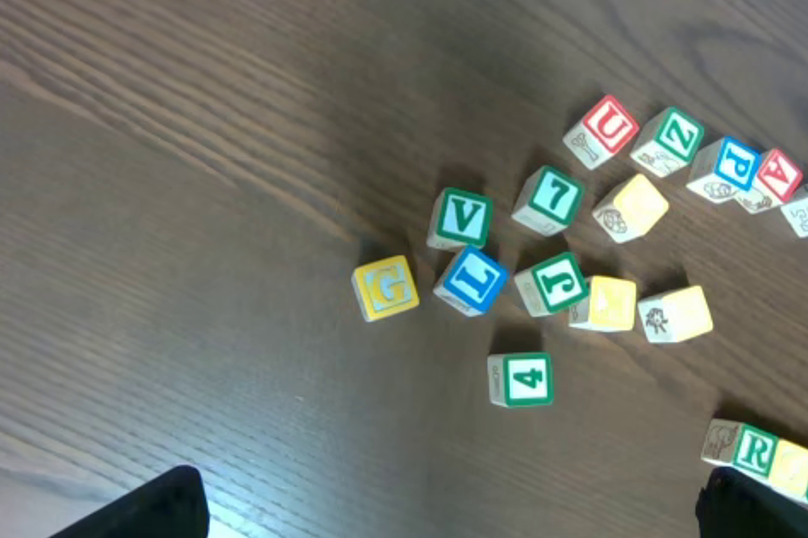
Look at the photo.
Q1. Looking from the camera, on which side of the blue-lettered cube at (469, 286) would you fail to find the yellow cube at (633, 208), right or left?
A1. left

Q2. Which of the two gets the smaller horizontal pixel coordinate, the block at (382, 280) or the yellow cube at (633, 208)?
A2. the block

